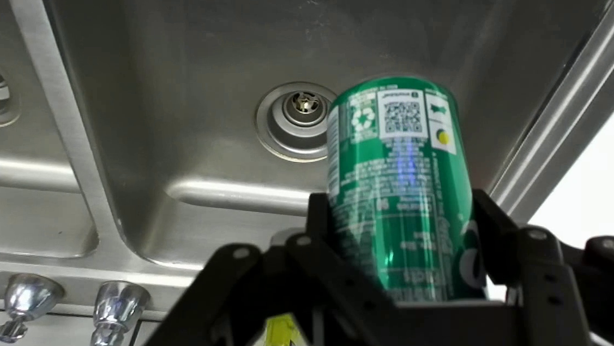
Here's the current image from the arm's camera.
Operator: Is it the case that the spot at pixel (347, 163) is closer to the camera than the spot at pixel (542, 78)?
Robot: yes
Operator: Answer this for the image: the spot at pixel (589, 200) closer to the camera than the spot at pixel (159, 267)?
Robot: yes
Operator: Which is further off, the spot at pixel (589, 107) or the spot at pixel (136, 129)?
Robot: the spot at pixel (136, 129)
Operator: How far is the spot at pixel (542, 78) located from the spot at pixel (589, 200)?
Robot: 13.9 cm
Operator: If you stretched a string from the spot at pixel (337, 159) straight to the spot at pixel (347, 163), how long would it be?
Robot: 0.7 cm
Operator: Camera distance of the spot at pixel (337, 159)?
Robot: 15.4 cm
Operator: Distance from the spot at pixel (159, 267) to the spot at pixel (136, 129)?
Robot: 16.4 cm
